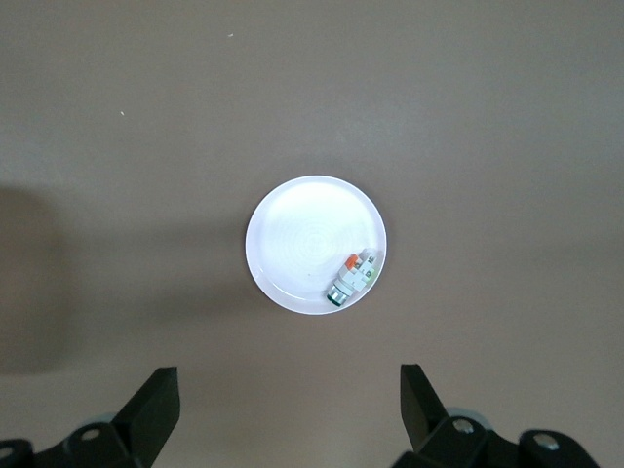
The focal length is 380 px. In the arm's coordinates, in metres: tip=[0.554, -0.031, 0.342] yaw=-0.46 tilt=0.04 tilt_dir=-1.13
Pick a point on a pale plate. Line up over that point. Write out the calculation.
Pale plate: at (315, 221)
Spot straight below the gripper: (295, 244)
Error right in the picture ≈ 0.026 m
Error up in the picture ≈ 0.030 m
Picture right, in the arm's axes = (cos(yaw), sin(yaw)) = (cos(-0.46), sin(-0.46)) = (0.896, -0.444)
Picture up, in the arm's axes = (-sin(yaw), cos(yaw)) = (0.444, 0.896)
Move = error right × picture right + error up × picture up = 0.026 × (0.896, -0.444) + 0.030 × (0.444, 0.896) = (0.037, 0.015) m
Target = tip + move = (0.554, -0.031) + (0.037, 0.015) = (0.591, -0.016) m
Distance to move = √(0.037² + 0.015²) = 0.040 m
Lined up already (within 0.02 m)? 0.040 ≥ 0.02, so no
